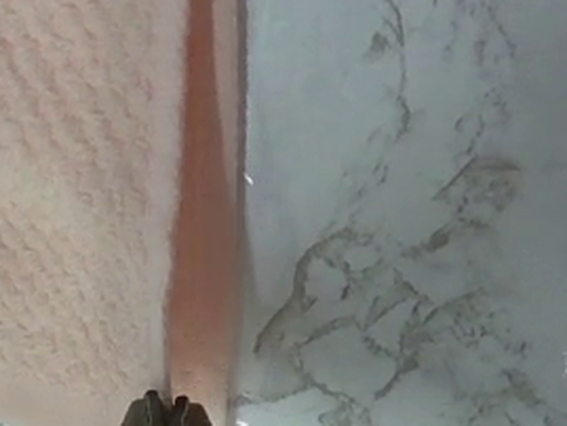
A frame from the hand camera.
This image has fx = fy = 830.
How far away from the viewer does the spot at pixel (513, 319) sit? Round it.
=> I'd estimate 0.14 metres.
please estimate depth for the spot at pixel (93, 393)
Round it.
=> Close to 0.17 metres.
What's the camera depth reading for the spot at pixel (418, 351)? Round it.
=> Close to 0.15 metres.
I wonder if the spot at pixel (178, 287) is further away from the camera than the spot at pixel (412, 13). Return a boolean.
=> true
Tell me the distance between the camera and the spot at pixel (390, 15). Round it.
=> Somewhere near 0.13 metres.
how far the spot at pixel (418, 351) from the spot at pixel (412, 13)
Round it.
=> The distance is about 0.06 metres.
distance from camera to the spot at pixel (490, 340)? Round it.
=> I'd say 0.14 metres.
